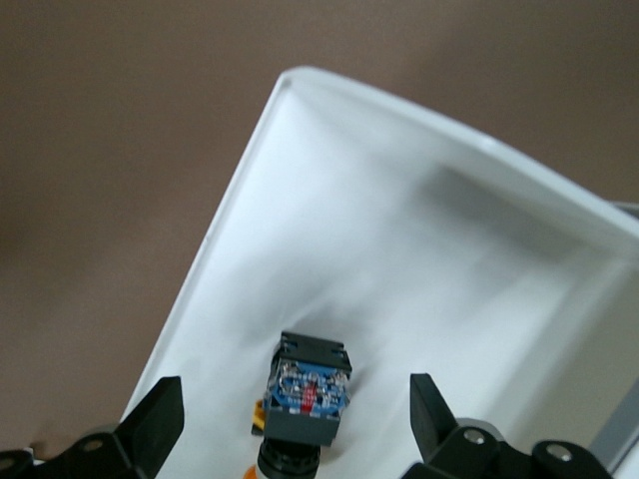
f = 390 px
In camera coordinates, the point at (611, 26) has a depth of fifteen inches.
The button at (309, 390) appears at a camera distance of seven inches.
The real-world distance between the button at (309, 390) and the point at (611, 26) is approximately eighteen inches.
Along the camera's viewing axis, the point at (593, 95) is fifteen inches out.
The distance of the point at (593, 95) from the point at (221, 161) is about fifteen inches.
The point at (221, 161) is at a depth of fifteen inches.
